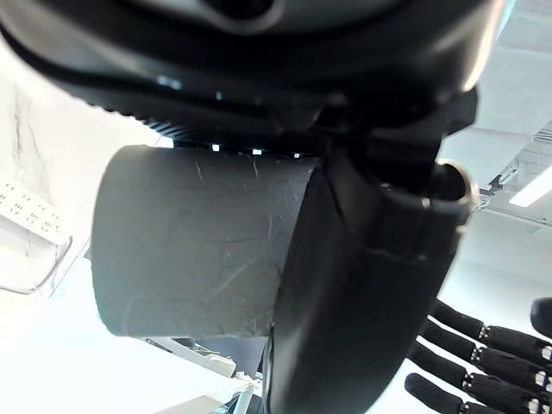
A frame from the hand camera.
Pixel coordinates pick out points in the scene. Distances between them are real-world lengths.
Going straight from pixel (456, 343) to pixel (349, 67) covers 9.3 inches.
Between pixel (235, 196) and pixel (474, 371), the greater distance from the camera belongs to pixel (474, 371).
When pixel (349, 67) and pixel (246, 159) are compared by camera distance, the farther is pixel (246, 159).
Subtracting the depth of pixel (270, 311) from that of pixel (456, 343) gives 5.2 inches.
